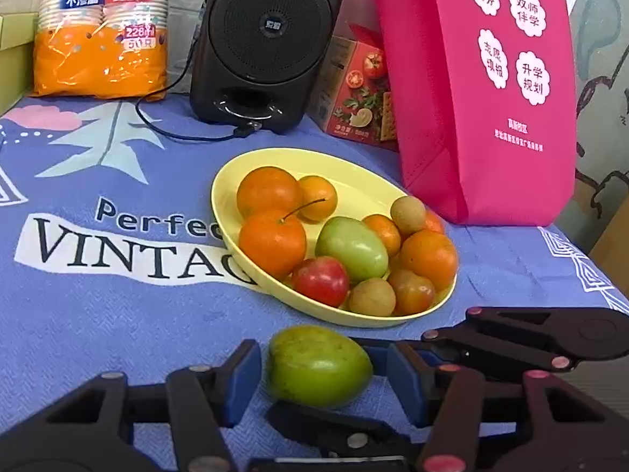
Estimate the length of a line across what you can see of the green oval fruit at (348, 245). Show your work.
Real size ≈ 4.7 cm
Edge pixels: (323, 226), (385, 273)
Size in pixels = sqrt((385 - 323)^2 + (273 - 226)^2) = 78 px
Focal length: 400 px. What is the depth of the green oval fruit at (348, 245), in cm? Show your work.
Depth = focal length * real size / size in pixels = 400 * 4.7 / 78 = 24.1 cm
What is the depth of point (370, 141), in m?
0.46
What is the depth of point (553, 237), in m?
0.46
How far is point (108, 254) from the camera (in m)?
0.20
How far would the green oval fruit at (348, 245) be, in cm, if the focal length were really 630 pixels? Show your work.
Depth = focal length * real size / size in pixels = 630 * 4.7 / 78 = 38.0 cm
